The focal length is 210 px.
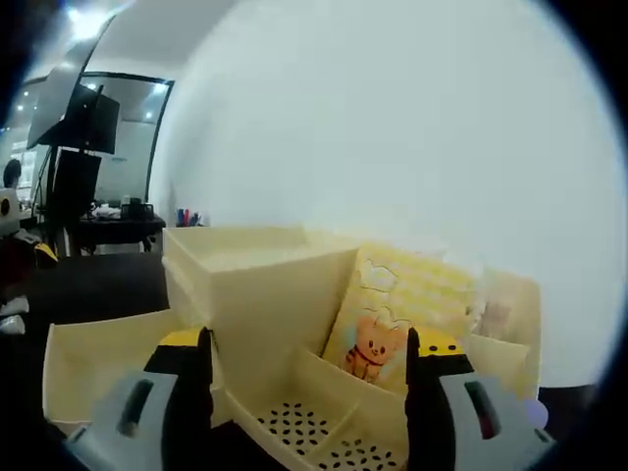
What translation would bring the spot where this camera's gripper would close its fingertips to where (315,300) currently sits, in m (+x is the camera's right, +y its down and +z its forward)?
(-0.008, -0.001, 0.039)

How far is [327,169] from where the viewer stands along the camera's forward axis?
0.990ft

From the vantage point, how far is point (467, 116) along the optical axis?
0.165 meters

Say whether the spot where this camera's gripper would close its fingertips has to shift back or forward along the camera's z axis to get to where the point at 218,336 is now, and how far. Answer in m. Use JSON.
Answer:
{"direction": "back", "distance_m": 0.026}

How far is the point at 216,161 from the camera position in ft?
1.801

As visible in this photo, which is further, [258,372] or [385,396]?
[258,372]

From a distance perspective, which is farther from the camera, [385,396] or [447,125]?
[447,125]

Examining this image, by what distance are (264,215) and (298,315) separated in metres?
0.281

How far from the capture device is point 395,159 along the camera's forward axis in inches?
9.21

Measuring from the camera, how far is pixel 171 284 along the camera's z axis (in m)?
0.161

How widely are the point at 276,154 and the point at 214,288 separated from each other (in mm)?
333

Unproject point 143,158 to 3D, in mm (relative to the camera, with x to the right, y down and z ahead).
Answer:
(-1886, -864, 1655)

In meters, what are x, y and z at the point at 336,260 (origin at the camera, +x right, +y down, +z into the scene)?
(0.022, 0.022, 0.180)

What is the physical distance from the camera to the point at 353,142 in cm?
27.0

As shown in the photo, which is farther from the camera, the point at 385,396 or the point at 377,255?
the point at 377,255

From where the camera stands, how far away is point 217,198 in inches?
21.24

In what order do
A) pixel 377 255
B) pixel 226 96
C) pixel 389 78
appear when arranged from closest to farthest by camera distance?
pixel 377 255, pixel 389 78, pixel 226 96

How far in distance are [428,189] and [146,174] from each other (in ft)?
8.489

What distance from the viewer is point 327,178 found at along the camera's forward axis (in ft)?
0.992

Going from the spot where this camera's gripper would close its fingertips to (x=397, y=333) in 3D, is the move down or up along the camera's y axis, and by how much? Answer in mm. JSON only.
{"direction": "down", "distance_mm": 23}

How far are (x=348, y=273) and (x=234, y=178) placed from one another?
0.402 m

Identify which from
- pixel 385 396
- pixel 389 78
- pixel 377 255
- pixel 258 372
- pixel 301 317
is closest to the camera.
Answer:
pixel 385 396

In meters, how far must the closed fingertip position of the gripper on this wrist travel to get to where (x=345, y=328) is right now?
0.065

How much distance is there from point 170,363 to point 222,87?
2.704 ft

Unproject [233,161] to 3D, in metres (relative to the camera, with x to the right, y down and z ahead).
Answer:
(-0.200, -0.189, 0.482)

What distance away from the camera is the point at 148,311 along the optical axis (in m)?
0.238
